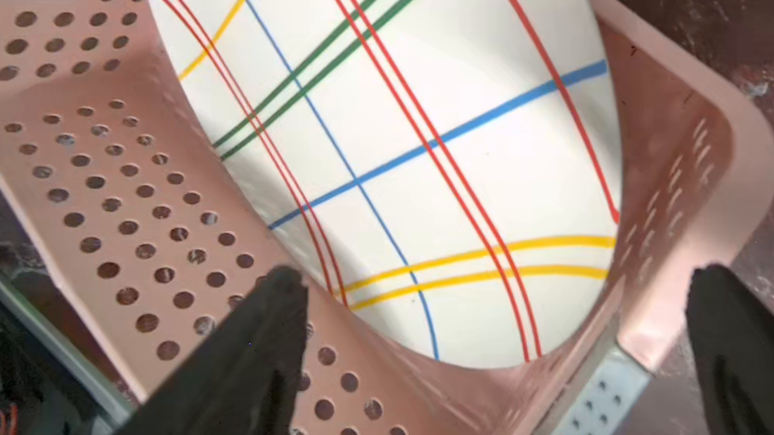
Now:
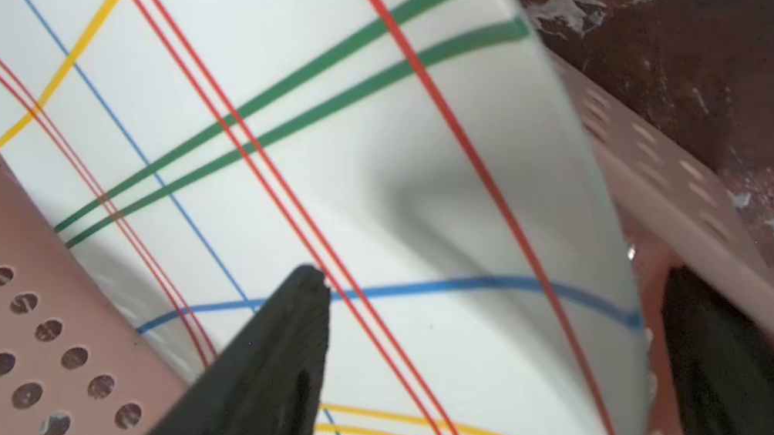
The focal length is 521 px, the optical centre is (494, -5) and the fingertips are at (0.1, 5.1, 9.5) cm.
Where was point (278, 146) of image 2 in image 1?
[386, 27]
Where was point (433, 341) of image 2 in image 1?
[489, 166]
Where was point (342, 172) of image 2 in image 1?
[429, 36]
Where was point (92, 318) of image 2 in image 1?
[238, 216]
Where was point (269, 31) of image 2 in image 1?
out of view
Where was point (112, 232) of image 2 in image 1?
[255, 145]
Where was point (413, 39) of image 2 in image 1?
out of view
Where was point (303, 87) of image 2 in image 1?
out of view
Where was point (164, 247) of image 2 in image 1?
[294, 147]
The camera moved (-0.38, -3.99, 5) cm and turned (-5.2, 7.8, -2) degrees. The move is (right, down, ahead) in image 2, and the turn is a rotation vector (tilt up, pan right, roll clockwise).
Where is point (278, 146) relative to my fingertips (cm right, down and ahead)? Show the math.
In image 1: (386, 27)
Lens distortion: small
With the camera's turn undone = (386, 27) rotated by (5.2, -7.8, 2) degrees = (309, -25)
Shift in y = -25 − 146 = -171 px
Pixels from centre = -25 − (-5) = -20 px
Depth = (focal length × move down − pixels from centre × move ahead) / shift = (521 × (-3.99) − (-20) × 5) / (-171) = (-2078.79 − (-100)) / (-171) = -1978.79 / (-171) = 11.6 cm
Right of the camera ≈ -4.8 cm
Down from the camera ≈ 3.1 cm
Offset = (right, down, depth) − fingertips = (-4.8, 3.1, 11.6) − (0.1, 5.1, 9.5) = (-4.9, -2.0, 2.1) cm
Between the fingers? no
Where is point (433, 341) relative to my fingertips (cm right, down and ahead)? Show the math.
In image 1: (489, 166)
Lens distortion: small
With the camera's turn undone = (489, 166) rotated by (5.2, -7.8, 2) degrees = (413, 115)
Shift in y = 115 − 341 = -226 px
Pixels from centre = 115 − (-5) = 120 px
Depth = (focal length × move down − pixels from centre × move ahead) / shift = (521 × (-3.99) − 120 × 5) / (-226) = (-2078.79 − 600) / (-226) = -2678.79 / (-226) = 11.9 cm
Right of the camera ≈ -1.4 cm
Down from the camera ≈ 7.4 cm
Offset = (right, down, depth) − fingertips = (-1.4, 7.4, 11.9) − (0.1, 5.1, 9.5) = (-1.5, 2.3, 2.4) cm
Between the fingers? no
